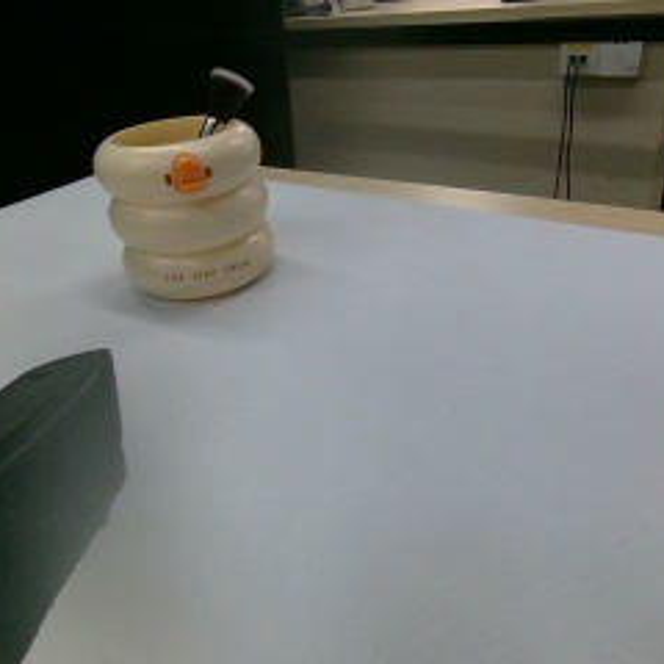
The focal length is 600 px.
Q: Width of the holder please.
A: 9.9 cm
